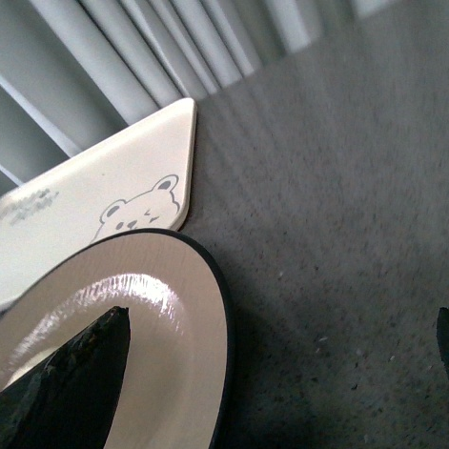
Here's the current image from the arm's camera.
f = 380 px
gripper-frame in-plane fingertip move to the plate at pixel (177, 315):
48 mm to the left, 90 mm down.
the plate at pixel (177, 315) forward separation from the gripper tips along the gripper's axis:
101 mm.
